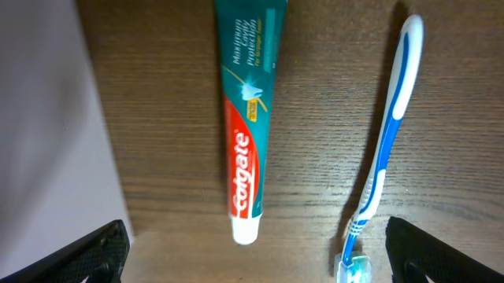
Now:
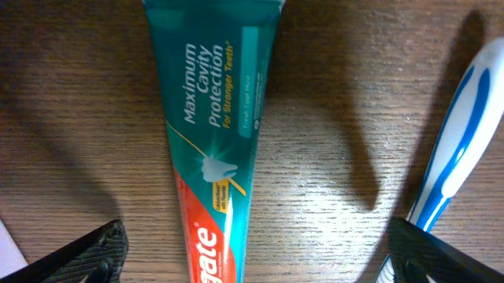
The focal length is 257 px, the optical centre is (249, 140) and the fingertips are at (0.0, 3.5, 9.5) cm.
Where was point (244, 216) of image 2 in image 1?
[266, 126]
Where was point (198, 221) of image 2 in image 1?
[237, 128]
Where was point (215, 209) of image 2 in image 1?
[248, 119]
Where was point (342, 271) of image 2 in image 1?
[335, 193]
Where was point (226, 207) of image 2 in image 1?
[255, 118]
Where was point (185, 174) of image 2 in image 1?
[231, 96]
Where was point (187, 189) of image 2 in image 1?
[232, 107]
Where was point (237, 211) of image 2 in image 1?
[262, 121]
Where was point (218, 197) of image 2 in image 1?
[250, 110]
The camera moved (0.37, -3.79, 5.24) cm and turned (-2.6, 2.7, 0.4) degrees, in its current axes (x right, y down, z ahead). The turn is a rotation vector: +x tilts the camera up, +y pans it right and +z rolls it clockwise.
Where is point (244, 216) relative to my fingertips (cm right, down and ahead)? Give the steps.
Same point in image 1: (266, 126)
Lens distortion: small
Corrected for the turn = (266, 126) rotated by (2.6, -2.7, -0.4) degrees = (254, 114)
Disparity in y = 114 - 216 = -102 px
Pixels from centre = 114 - 140 = -26 px
Depth = (focal length * move down - pixels from centre * move ahead) / disparity = (257 * (-3.79) - (-26) * 5.24) / (-102) = (-974.03 - (-136.24)) / (-102) = -837.79 / (-102) = 8.2 cm
Right of the camera = (x - centre x) * depth / focal length = (244 - 249) * 8.2 / 257 = -0.2 cm
Down from the camera = (y - centre y) * depth / focal length = (216 - 140) * 8.2 / 257 = 2.4 cm
From the fingertips = (right, down, depth) - fingertips = (-0.2, 2.4, 8.2) - (0.0, 3.5, 9.5) = (-0.2, -1.1, -1.3) cm
Would the fingertips close on that exact spot? maybe
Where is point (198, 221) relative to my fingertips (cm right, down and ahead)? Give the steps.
Same point in image 1: (237, 128)
Lens distortion: small
Corrected for the turn = (237, 128) rotated by (2.6, -2.7, -0.4) degrees = (225, 116)
Disparity in y = 116 - 221 = -105 px
Pixels from centre = 116 - 140 = -24 px
Depth = (focal length * move down - pixels from centre * move ahead) / disparity = (257 * (-3.79) - (-24) * 5.24) / (-105) = (-974.03 - (-125.76)) / (-105) = -848.27 / (-105) = 8.1 cm
Right of the camera = (x - centre x) * depth / focal length = (198 - 249) * 8.1 / 257 = -1.6 cm
Down from the camera = (y - centre y) * depth / focal length = (221 - 140) * 8.1 / 257 = 2.6 cm
From the fingertips = (right, down, depth) - fingertips = (-1.6, 2.6, 8.1) - (0.0, 3.5, 9.5) = (-1.6, -0.9, -1.4) cm
Would the fingertips close on that exact spot? maybe
